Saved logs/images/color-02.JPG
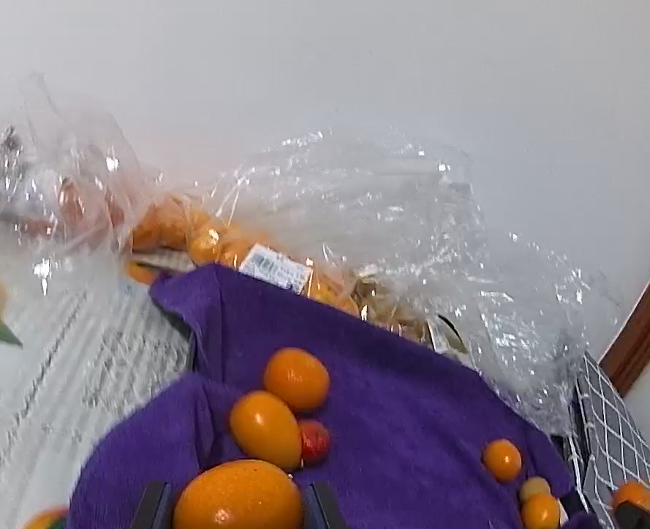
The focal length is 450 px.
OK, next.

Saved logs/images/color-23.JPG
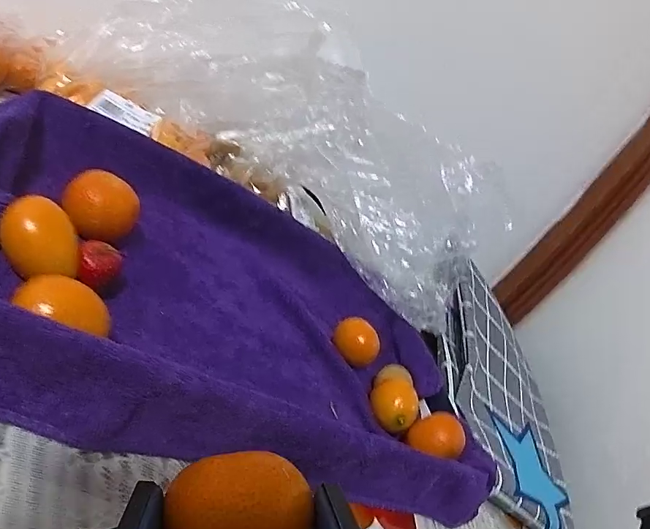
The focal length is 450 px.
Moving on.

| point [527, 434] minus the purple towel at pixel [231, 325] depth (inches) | 9 |
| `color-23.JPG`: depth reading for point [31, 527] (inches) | 4 |
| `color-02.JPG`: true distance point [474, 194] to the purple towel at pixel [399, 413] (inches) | 13 |
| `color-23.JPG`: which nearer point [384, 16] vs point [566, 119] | point [384, 16] |
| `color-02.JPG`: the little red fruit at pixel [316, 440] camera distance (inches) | 9 |
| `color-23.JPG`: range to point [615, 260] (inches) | 26 |
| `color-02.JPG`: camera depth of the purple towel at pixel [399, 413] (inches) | 13 |
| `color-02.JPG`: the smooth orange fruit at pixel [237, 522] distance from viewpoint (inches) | 4 |
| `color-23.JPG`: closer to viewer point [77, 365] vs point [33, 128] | point [77, 365] |
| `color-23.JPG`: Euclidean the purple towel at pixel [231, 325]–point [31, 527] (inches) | 6 |
